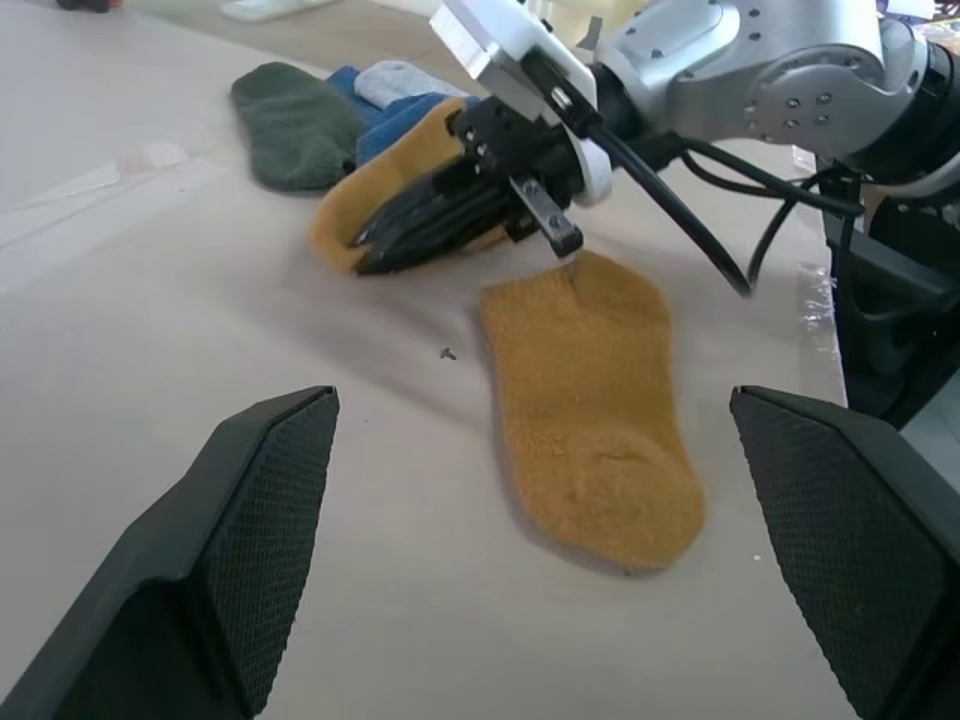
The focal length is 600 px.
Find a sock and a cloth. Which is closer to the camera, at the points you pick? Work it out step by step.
Sock: at (578, 333), depth ~ 26.5 cm
Cloth: at (428, 146), depth ~ 29.9 cm
Comparison: 26.5 < 29.9
Closer: sock
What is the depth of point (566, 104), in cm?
22.0
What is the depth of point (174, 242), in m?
0.28
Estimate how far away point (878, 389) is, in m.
0.80
